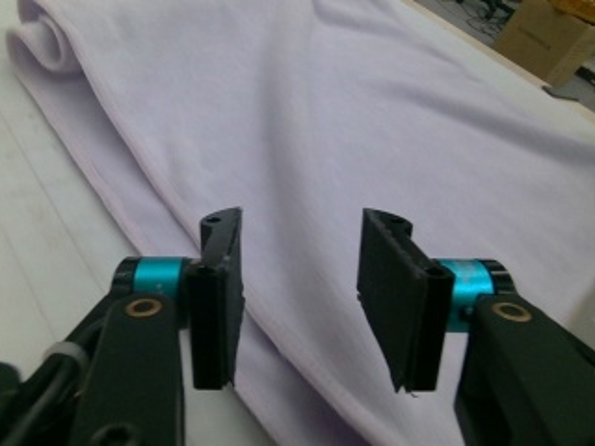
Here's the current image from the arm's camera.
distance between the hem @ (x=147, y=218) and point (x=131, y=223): 8 millimeters.
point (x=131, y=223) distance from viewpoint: 163 millimeters.
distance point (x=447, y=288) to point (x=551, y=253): 208 millimeters.
